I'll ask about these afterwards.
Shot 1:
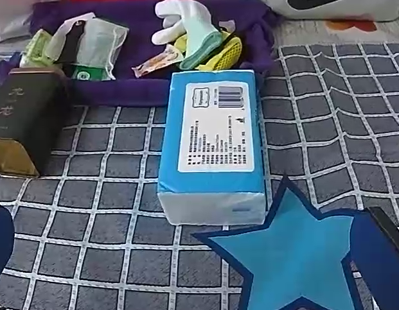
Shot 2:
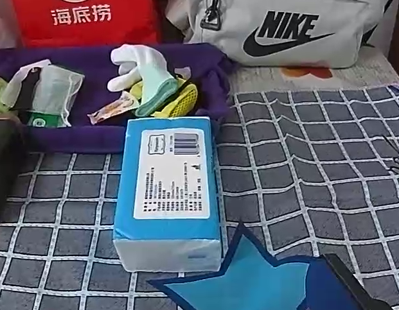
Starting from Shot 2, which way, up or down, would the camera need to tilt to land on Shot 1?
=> down
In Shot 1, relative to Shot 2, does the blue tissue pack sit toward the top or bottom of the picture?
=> top
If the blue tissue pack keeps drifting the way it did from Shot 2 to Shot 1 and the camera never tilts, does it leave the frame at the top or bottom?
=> top
